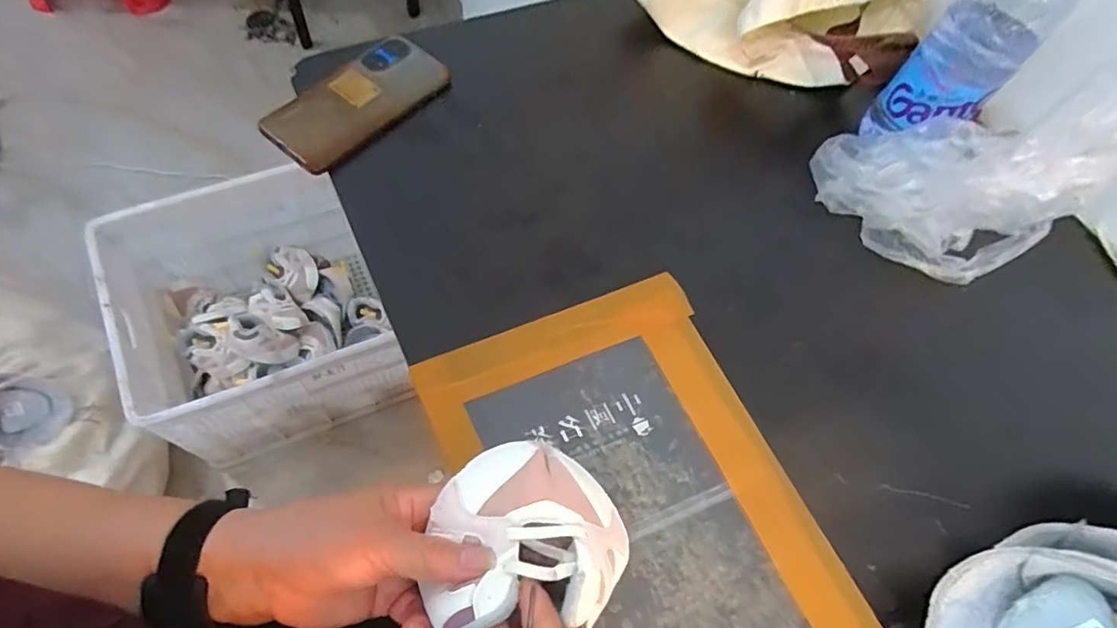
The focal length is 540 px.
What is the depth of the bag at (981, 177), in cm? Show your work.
Edge pixels: (816, 200), (1116, 125)
Real span across the view ≈ 22.9 cm
Span in the image = √((1116 - 816)² + (200 - 125)²) = 309 px
Distance = focal length · real span / span in the image = 540 · 22.9 / 309 = 40.0 cm
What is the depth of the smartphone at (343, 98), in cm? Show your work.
Edge pixels: (284, 154), (433, 55)
Real span across the view ≈ 15.6 cm
Span in the image = √((433 - 284)² + (154 - 55)²) = 179 px
Distance = focal length · real span / span in the image = 540 · 15.6 / 179 = 47.1 cm
